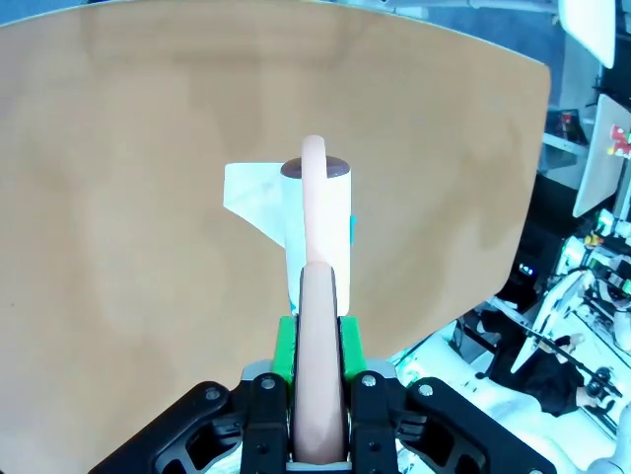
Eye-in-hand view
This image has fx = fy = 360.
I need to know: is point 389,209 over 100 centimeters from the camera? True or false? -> False.
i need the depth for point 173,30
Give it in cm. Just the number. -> 25.1
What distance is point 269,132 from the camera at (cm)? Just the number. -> 34.6
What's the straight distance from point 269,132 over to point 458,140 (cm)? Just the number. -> 32.8
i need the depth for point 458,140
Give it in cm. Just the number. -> 52.0
